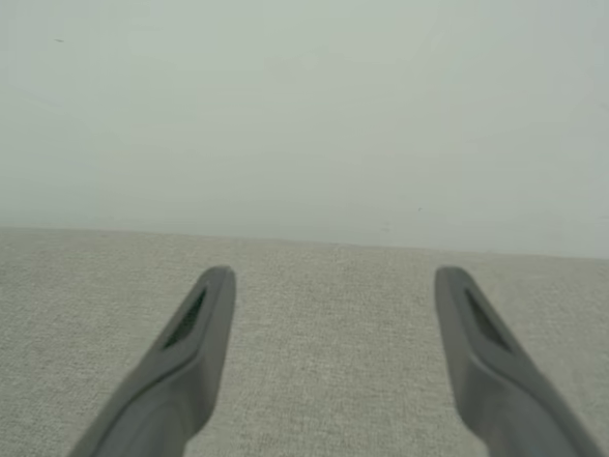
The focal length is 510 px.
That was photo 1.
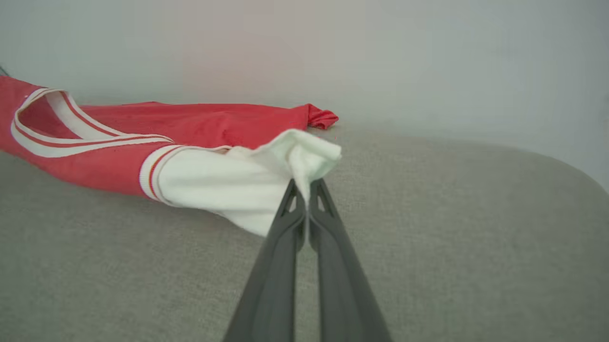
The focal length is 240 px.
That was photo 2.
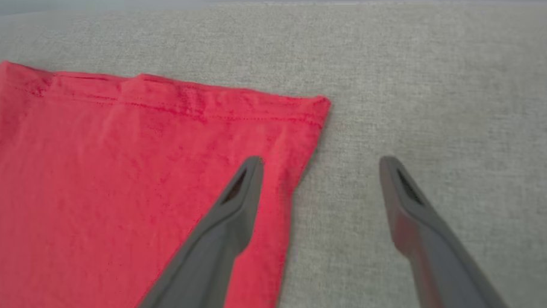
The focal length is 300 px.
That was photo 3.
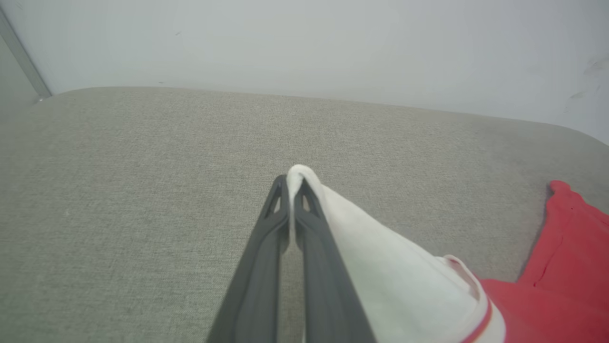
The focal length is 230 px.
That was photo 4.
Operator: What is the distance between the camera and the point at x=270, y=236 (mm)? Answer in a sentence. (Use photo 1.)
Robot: The distance between the lens and the point at x=270, y=236 is 644 millimeters.
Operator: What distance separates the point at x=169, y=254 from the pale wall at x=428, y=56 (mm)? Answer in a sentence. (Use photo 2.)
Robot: The pale wall at x=428, y=56 lies at a distance from the point at x=169, y=254 of about 428 millimeters.
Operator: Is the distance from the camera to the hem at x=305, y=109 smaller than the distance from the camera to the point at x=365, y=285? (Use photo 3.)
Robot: No
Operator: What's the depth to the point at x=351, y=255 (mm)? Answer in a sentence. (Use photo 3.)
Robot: In camera coordinates, the point at x=351, y=255 has a depth of 149 millimeters.
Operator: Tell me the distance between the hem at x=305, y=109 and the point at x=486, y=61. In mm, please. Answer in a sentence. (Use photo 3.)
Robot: The hem at x=305, y=109 and the point at x=486, y=61 sit about 114 millimeters from each other.
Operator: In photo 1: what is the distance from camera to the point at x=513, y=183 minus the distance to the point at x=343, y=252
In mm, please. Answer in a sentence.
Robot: The depth gap between the point at x=343, y=252 and the farther point at x=513, y=183 is 119 millimeters.
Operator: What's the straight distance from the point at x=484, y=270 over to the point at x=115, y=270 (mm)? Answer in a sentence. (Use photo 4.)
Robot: Between the point at x=484, y=270 and the point at x=115, y=270, the distance is 291 millimeters.
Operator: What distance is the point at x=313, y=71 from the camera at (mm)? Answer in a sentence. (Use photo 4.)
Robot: The point at x=313, y=71 appears at a camera distance of 529 millimeters.
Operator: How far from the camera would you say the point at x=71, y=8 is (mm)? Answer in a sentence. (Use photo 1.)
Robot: The distance from the camera to the point at x=71, y=8 is 568 millimeters.
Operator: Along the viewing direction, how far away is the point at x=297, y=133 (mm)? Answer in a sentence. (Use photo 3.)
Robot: The camera's distance to the point at x=297, y=133 comes out to 172 millimeters.
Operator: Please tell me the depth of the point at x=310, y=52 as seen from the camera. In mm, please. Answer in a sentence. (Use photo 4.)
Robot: The estimated depth of the point at x=310, y=52 from the camera is 501 millimeters.
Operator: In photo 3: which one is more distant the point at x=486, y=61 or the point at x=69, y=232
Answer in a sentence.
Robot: Ranking the point at x=486, y=61 and the point at x=69, y=232 by depth, the farther comes out as the point at x=69, y=232.
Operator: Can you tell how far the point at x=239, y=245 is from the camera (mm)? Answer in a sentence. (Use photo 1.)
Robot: From where the picture was taken, the point at x=239, y=245 is about 464 millimeters away.
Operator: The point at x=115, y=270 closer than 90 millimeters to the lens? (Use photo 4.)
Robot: No
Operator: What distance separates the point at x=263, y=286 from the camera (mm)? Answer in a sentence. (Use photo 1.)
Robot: The distance from the camera to the point at x=263, y=286 is 385 millimeters.
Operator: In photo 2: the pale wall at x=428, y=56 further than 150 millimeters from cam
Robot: Yes
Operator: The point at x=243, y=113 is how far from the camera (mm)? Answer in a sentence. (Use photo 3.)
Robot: Relative to the camera, the point at x=243, y=113 sits at a depth of 189 millimeters.
